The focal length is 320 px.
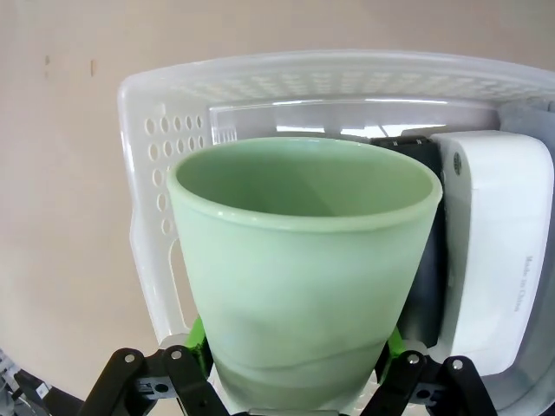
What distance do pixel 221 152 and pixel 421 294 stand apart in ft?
0.349

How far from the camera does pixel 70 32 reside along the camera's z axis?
0.193m

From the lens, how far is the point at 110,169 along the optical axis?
0.736 ft

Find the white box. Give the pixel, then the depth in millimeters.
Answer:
[498,260], 101 millimeters

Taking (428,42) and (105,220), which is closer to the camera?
(428,42)

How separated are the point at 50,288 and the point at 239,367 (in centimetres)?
34.2

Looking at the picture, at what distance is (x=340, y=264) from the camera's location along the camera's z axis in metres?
0.062

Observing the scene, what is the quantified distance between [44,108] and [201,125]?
0.178 metres

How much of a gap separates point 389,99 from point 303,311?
135 mm

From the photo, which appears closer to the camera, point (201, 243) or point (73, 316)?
point (201, 243)

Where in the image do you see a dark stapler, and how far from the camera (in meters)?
[408, 143], 0.129 meters

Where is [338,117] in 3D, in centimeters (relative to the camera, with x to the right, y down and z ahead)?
(3.7, -5.6, 16.8)

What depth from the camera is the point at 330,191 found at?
12.0 cm

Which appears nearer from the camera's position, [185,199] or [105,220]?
[185,199]

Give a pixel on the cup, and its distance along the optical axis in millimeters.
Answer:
(303, 260), 62 millimeters

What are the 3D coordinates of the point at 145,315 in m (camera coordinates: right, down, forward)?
(-0.119, 0.091, 0.270)

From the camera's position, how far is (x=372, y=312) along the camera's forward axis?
7.4 centimetres

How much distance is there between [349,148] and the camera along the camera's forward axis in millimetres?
110

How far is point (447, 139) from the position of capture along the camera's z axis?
0.114 m

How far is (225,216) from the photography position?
62 millimetres
